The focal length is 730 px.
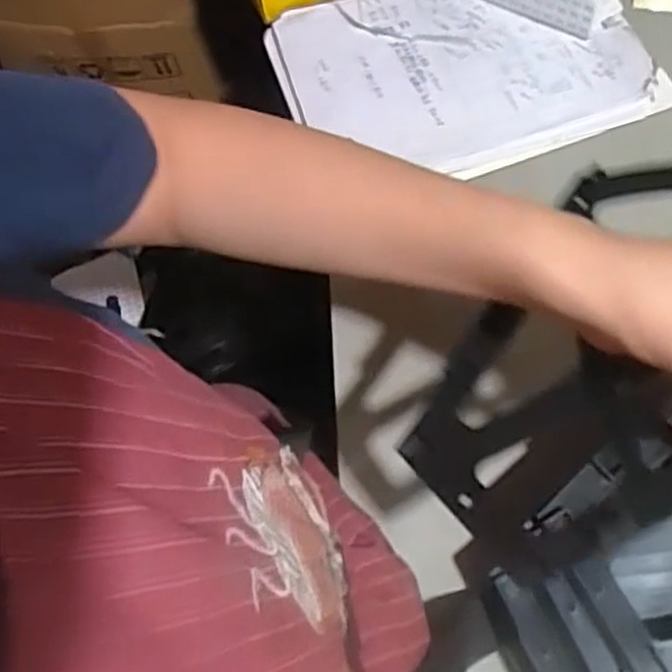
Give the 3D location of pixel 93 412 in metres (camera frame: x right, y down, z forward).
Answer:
(-0.071, 0.020, 0.237)

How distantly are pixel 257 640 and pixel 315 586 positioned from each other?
0.179 ft

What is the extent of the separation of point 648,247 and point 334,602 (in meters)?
0.195

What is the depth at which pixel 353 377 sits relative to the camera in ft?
1.811

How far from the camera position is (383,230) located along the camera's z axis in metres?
0.335

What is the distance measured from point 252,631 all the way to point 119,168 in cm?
19.1

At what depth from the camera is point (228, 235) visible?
0.374 meters

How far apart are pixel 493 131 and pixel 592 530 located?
38.8 centimetres

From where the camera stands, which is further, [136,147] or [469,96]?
[469,96]

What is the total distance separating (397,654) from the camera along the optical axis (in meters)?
0.393

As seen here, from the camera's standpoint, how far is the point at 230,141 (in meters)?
0.367

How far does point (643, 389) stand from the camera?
342 millimetres

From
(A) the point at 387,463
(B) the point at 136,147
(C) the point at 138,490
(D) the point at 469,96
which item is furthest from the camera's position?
(D) the point at 469,96

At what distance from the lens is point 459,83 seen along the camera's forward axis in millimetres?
628

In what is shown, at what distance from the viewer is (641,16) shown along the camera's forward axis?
0.645 m

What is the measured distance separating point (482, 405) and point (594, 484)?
0.221 feet

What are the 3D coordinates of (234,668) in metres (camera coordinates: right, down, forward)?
(-0.029, 0.099, 0.255)

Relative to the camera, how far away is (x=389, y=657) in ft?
1.276

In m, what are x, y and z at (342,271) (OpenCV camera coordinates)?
(0.005, -0.034, 0.365)

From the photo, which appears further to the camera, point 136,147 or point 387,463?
point 387,463

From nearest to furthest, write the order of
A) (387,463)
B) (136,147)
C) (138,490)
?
(138,490), (136,147), (387,463)

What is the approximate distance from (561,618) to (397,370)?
0.199m

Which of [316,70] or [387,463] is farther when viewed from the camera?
[316,70]
